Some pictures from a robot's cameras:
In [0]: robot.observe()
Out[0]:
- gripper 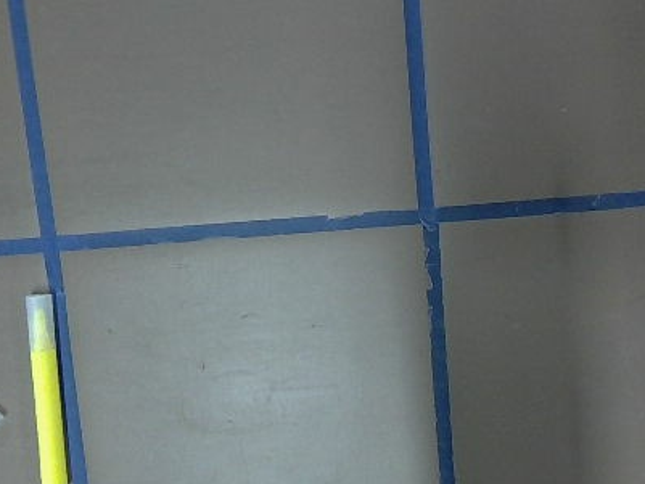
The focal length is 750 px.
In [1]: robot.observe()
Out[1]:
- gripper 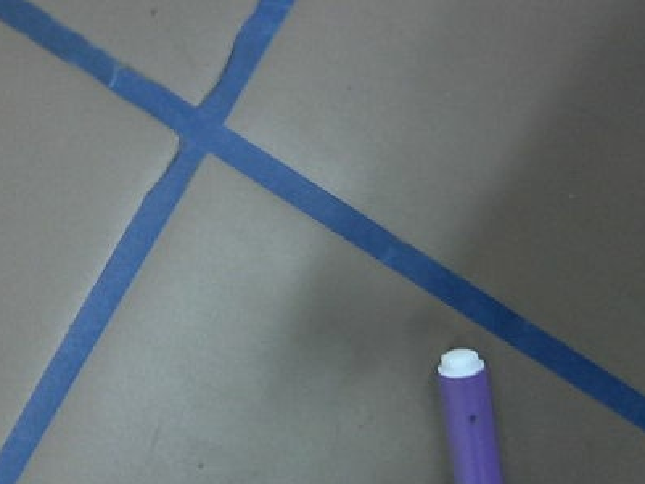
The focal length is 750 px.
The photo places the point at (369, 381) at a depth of 9.7 inches.
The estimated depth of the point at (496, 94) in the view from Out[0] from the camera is 18.0 inches.
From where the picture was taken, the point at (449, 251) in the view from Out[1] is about 9.4 inches away.
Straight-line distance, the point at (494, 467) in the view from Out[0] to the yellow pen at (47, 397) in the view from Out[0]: 11.5 inches.
